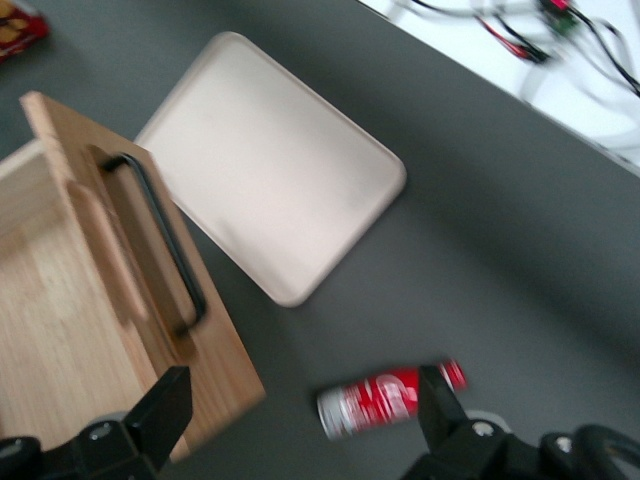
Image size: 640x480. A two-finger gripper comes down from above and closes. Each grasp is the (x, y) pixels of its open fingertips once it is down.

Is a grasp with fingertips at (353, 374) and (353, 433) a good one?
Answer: Yes

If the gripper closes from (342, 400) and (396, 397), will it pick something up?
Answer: No

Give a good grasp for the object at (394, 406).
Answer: [[359, 373], [378, 425]]

